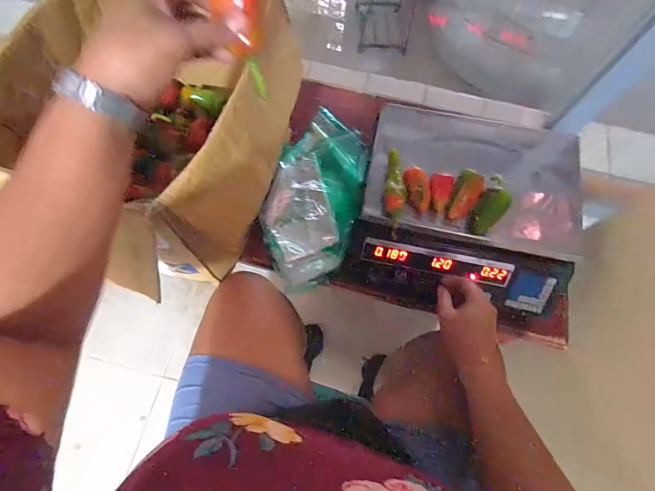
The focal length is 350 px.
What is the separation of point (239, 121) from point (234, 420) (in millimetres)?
307

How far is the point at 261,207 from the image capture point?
0.64 m

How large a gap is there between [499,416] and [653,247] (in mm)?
335

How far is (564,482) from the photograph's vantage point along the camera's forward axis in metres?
0.35

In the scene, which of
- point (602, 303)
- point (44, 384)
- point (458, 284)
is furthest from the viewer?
point (602, 303)

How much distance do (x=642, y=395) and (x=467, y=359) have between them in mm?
238

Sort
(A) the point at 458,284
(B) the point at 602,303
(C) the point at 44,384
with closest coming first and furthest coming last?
1. (C) the point at 44,384
2. (A) the point at 458,284
3. (B) the point at 602,303

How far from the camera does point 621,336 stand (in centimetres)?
51.9

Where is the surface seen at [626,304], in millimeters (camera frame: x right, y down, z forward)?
(430, 84, 522)

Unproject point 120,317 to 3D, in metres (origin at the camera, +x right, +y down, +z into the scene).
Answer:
(-0.290, 0.101, 0.483)

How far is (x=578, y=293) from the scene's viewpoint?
602mm

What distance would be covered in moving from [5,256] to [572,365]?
28.73 inches

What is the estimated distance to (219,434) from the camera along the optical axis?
252mm

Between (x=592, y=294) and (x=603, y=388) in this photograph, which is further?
(x=592, y=294)

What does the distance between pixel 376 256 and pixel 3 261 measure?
45.9 cm

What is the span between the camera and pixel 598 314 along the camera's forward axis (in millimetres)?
560

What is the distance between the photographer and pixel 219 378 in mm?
475

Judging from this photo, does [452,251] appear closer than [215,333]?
No

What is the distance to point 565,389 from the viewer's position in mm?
582

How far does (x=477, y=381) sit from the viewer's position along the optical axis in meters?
0.43

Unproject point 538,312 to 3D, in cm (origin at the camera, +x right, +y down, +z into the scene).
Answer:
(34.3, 10.8, 58.6)

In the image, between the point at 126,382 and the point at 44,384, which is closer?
the point at 44,384

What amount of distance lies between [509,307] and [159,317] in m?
0.56
